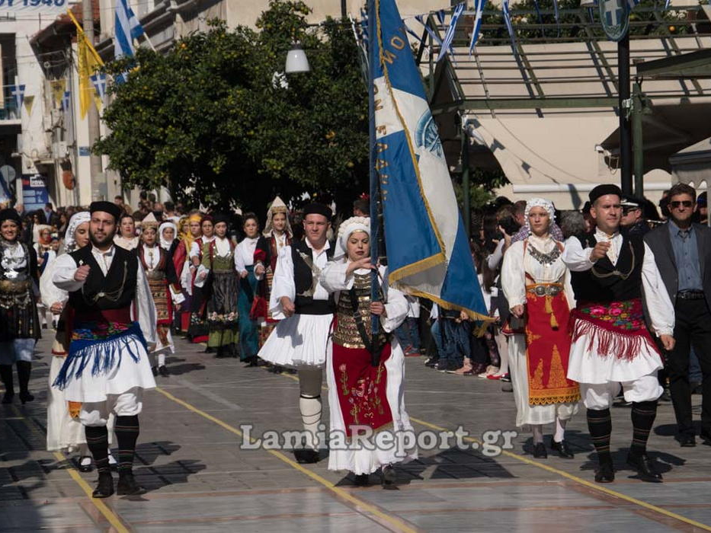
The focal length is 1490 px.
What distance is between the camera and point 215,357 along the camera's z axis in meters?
21.1

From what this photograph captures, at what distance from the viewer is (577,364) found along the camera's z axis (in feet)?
32.3

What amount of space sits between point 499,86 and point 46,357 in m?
7.62

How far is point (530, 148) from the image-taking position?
61.9 feet

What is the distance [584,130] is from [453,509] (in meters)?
11.9

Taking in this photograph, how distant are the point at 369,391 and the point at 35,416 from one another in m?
5.56

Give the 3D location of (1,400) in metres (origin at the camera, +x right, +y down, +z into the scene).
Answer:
(-3.74, 1.42, 15.74)

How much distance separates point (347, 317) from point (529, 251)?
1794 millimetres

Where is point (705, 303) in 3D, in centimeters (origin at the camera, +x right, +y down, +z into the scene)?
(273, 29, 1161)

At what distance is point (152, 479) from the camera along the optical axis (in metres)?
10.3

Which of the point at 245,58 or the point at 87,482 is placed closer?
the point at 87,482

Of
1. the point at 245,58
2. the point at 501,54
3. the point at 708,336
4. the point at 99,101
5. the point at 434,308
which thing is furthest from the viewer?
the point at 99,101

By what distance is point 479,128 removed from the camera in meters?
18.8

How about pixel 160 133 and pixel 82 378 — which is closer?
pixel 82 378

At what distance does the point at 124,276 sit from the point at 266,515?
198 centimetres

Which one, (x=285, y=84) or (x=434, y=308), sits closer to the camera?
(x=434, y=308)

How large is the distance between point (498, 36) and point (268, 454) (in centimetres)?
1608

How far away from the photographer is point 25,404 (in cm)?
1538

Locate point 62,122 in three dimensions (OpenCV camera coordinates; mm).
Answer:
(-13069, -6399, 66221)

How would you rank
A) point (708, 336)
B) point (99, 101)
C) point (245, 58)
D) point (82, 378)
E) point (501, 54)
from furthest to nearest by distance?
point (99, 101), point (245, 58), point (501, 54), point (708, 336), point (82, 378)

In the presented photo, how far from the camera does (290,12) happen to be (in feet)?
95.3

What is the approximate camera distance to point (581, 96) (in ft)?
66.1

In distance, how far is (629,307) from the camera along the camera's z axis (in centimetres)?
985
